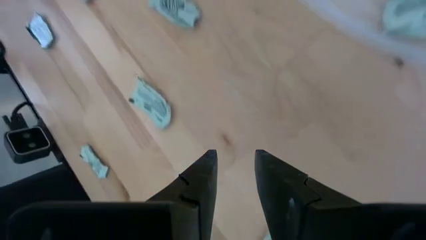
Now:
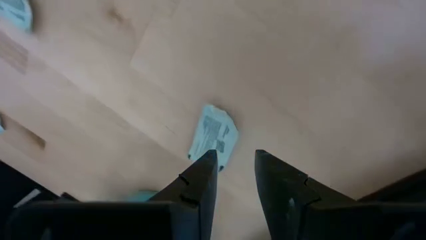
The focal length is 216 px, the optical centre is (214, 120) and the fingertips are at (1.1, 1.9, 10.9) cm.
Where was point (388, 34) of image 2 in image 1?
out of view
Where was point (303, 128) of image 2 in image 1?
out of view
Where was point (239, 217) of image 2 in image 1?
out of view
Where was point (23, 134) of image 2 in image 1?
[117, 185]
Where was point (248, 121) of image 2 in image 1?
out of view
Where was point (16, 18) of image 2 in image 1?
[157, 119]
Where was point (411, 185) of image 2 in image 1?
out of view
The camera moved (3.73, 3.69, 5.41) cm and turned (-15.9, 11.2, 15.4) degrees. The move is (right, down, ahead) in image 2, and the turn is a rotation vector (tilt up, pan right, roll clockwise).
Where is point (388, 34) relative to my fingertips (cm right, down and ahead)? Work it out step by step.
Same point in image 1: out of view, so can't triangulate
Estimated depth ≈ 12.1 cm
Right of the camera ≈ 9.9 cm
Down from the camera ≈ -4.9 cm
From the fingertips = (right, down, depth) - fingertips = (9.9, -4.9, 12.1) - (1.1, 1.9, 10.9) = (8.8, -6.8, 1.2) cm
Between the fingers? no
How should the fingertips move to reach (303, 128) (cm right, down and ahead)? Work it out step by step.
Same point in image 1: out of view, so can't triangulate
Estimated depth ≈ 16.2 cm
Right of the camera = (x - centre x) * depth / focal length = (303 - 214) * 16.2 / 216 = 6.7 cm
Down from the camera = (y - centre y) * depth / focal length = (128 - 120) * 16.2 / 216 = 0.6 cm
From the fingertips = (right, down, depth) - fingertips = (6.7, 0.6, 16.2) - (1.1, 1.9, 10.9) = (5.6, -1.3, 5.3) cm
Between the fingers? no
